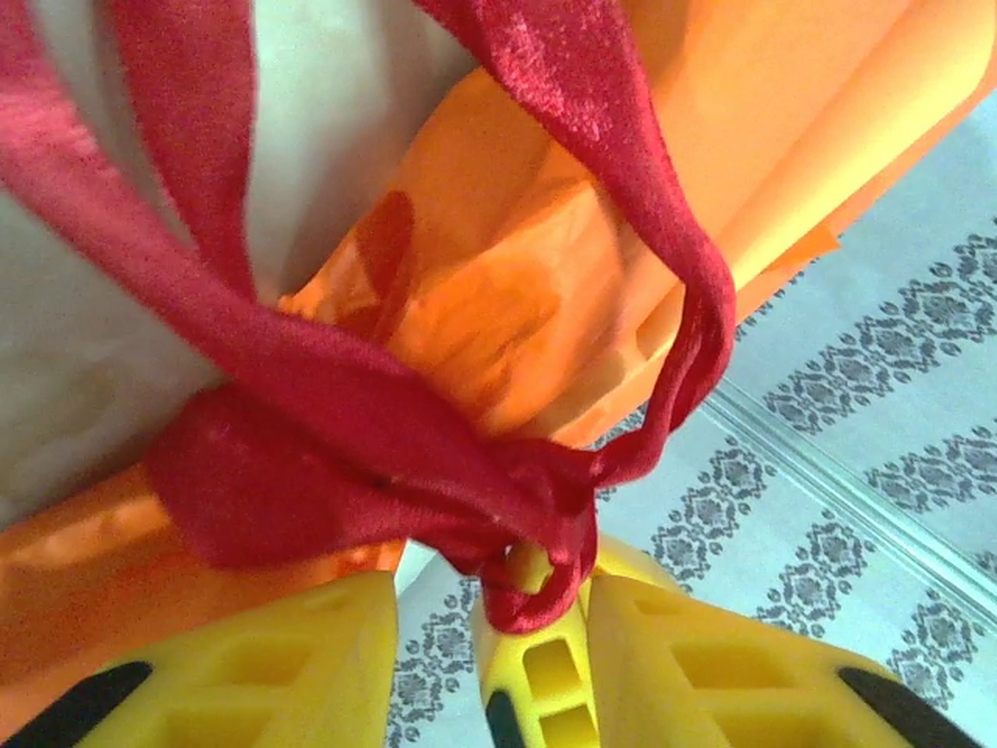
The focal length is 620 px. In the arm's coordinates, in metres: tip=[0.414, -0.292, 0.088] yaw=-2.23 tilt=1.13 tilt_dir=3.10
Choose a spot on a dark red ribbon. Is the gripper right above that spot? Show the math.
Dark red ribbon: pixel (351, 476)
Spot straight below the gripper: (405, 525)
Error right in the image ≈ 0.000 m
Error up in the image ≈ 0.008 m
Image right, in the arm's axes = (cos(yaw), sin(yaw)) = (cos(-2.23), sin(-2.23)) = (-0.612, -0.790)
Image up, in the arm's axes = (-sin(yaw), cos(yaw)) = (0.790, -0.612)
Move = error right × image right + error up × image up = 0.000 × (-0.612, -0.790) + 0.008 × (0.790, -0.612) = (0.006, -0.005) m
Target = tip + move = (0.414, -0.292) + (0.006, -0.005) = (0.420, -0.297) m
Distance to move = √(0.006² + (-0.005)²) = 0.008 m
Lined up (within 0.02 m)? 0.008 < 0.02, so yes
